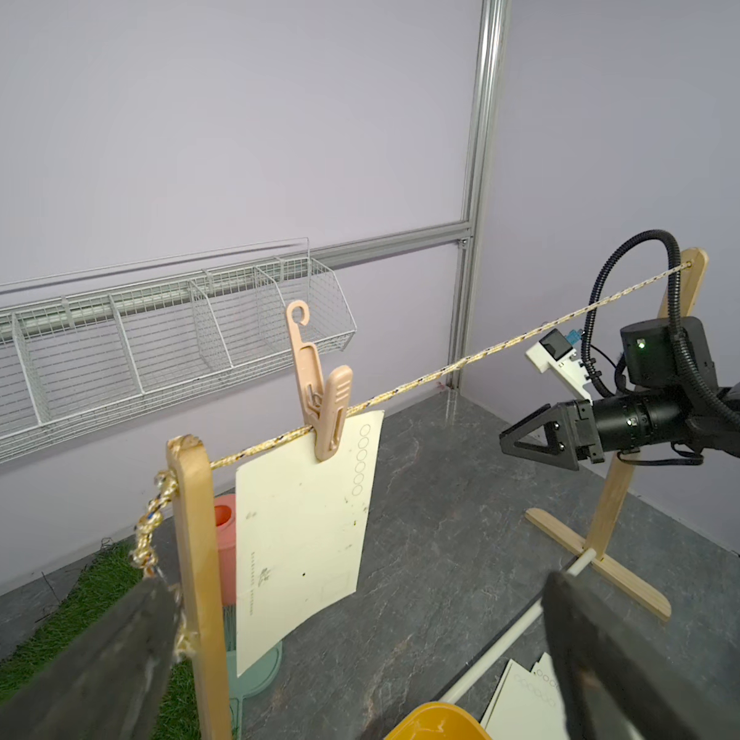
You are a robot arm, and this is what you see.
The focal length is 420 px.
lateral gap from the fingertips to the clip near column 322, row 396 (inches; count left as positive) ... 0.5
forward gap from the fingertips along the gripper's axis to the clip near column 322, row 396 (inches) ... 4.4
